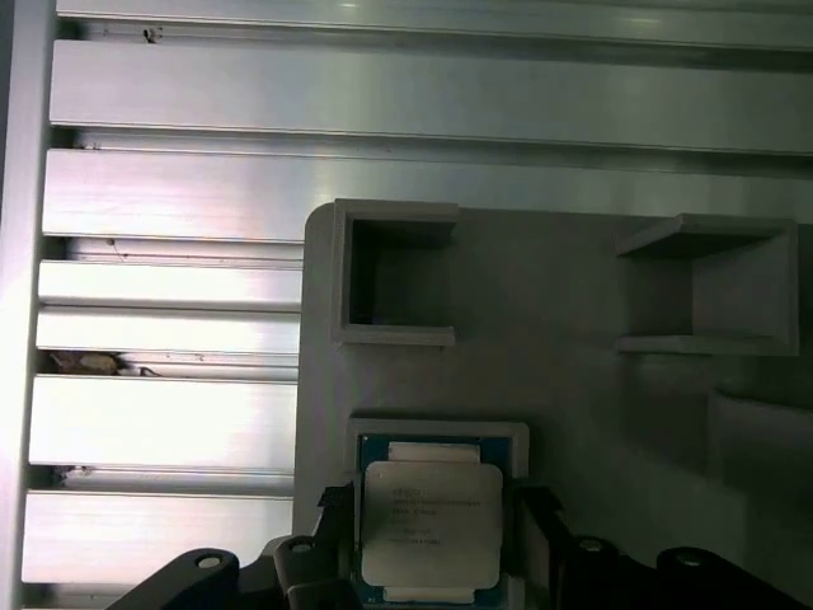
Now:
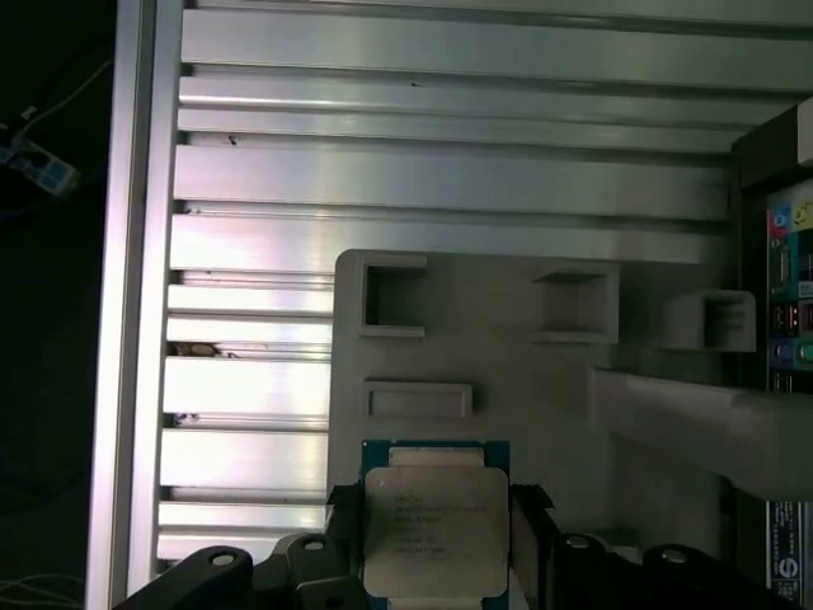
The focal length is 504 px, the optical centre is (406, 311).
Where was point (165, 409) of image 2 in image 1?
[33, 459]
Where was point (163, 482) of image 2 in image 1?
[26, 577]
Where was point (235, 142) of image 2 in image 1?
[154, 39]
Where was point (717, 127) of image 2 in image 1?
out of view
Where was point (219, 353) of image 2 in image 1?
[126, 369]
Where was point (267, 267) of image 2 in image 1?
[202, 232]
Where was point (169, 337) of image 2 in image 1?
[41, 343]
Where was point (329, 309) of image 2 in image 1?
[297, 299]
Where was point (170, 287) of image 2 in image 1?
[43, 265]
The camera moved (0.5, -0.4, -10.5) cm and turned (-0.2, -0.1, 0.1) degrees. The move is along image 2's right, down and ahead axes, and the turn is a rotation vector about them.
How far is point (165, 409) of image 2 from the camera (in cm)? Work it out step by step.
Same point in image 1: (33, 459)
Lens distortion: small
With the camera's turn undone = (33, 459) rotated by (0.2, 0.1, -0.1) degrees = (35, 458)
Shift in x = 35 − 165 = -130 px
Pixels from centre = 35 − 406 = -371 px
Depth = (focal length × move right − pixels from centre × move ahead) / shift = (504 × 0.5 − (-371) × (-10.5)) / (-130) = (252 − 3895.5) / (-130) = -3643.5 / (-130) = 28.0 cm
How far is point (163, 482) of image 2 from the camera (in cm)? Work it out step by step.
Same point in image 1: (26, 577)
Lens distortion: small
With the camera's turn undone = (26, 577) rotated by (0.2, 0.1, -0.1) degrees = (29, 575)
Shift in x = 29 − 163 = -134 px
Pixels from centre = 29 − 406 = -377 px
Depth = (focal length × move right − pixels from centre × move ahead) / shift = (504 × 0.5 − (-377) × (-10.5)) / (-134) = (252 − 3958.5) / (-134) = -3706.5 / (-134) = 27.7 cm
